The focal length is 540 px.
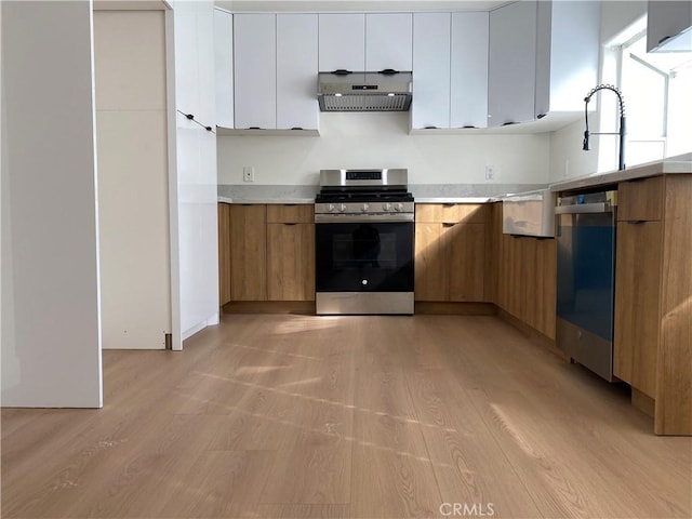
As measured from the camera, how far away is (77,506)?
1.27 m

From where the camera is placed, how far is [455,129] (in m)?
4.22

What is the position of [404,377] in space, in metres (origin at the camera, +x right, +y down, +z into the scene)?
(0.26, 0.52, 2.37)

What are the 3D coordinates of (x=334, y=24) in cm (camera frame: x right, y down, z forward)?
(-9, -182, 414)

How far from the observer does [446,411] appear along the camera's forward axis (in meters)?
1.93

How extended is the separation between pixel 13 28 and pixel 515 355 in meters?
2.62

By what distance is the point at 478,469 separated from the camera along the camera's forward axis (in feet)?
4.78

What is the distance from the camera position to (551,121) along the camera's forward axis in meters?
3.95

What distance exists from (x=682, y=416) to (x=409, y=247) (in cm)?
255

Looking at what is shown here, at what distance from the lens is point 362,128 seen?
453cm

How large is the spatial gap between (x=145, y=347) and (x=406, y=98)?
2678 millimetres

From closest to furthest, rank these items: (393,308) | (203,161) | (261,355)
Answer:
(261,355) < (203,161) < (393,308)

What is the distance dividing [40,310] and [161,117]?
4.31 feet

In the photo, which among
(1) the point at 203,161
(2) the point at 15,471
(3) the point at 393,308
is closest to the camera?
(2) the point at 15,471

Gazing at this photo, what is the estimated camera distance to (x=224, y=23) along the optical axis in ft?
13.4

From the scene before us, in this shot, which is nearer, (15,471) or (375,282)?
(15,471)

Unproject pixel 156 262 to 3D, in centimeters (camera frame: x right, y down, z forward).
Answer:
(-102, 1, 288)

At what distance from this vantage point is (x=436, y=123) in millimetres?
4176

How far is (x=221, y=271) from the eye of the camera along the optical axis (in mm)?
3920

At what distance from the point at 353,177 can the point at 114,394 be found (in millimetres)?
2816

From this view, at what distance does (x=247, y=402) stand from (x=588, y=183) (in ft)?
5.36

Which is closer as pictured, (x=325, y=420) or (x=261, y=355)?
(x=325, y=420)

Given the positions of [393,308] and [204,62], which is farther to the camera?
[393,308]
